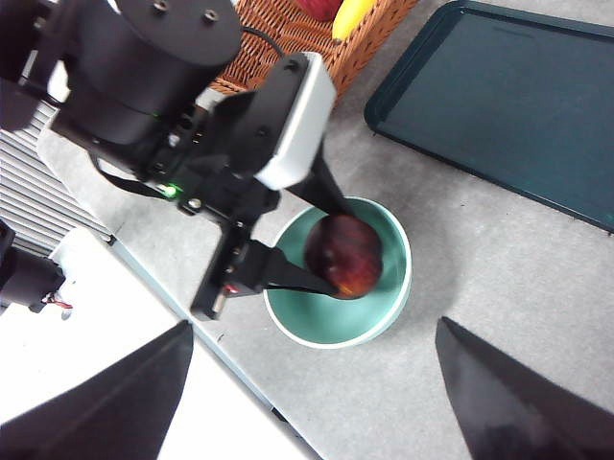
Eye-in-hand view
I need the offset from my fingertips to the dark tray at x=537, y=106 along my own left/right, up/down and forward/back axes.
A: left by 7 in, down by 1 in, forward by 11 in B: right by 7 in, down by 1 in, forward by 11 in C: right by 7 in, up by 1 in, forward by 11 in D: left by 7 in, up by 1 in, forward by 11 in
C: right by 7 in, up by 1 in, forward by 11 in
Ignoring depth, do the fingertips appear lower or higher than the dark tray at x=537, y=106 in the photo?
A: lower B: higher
A: lower
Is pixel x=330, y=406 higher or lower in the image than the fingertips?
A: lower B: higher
A: lower
